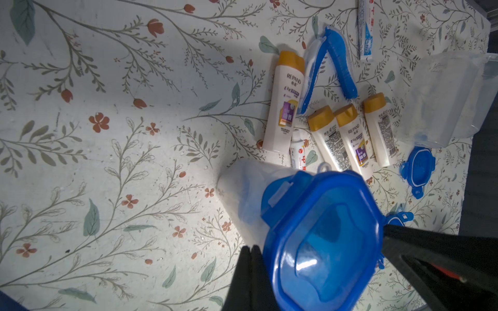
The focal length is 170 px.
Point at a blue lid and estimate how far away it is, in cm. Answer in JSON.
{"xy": [417, 169], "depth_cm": 38.3}
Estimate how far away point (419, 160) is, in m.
0.381
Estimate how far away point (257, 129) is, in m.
0.230
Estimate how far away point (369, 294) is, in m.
0.358
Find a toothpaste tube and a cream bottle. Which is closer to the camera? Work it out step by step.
Toothpaste tube: pixel (364, 30), depth: about 27.2 cm
Cream bottle: pixel (289, 70), depth: about 21.3 cm
Comparison: 21.3 < 27.2
Closer: cream bottle
